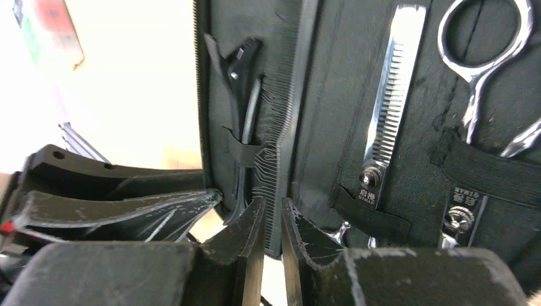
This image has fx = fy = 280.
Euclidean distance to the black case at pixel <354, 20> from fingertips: 0.097 m
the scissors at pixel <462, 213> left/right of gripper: right
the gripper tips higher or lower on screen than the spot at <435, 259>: higher
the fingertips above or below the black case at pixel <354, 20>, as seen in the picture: below
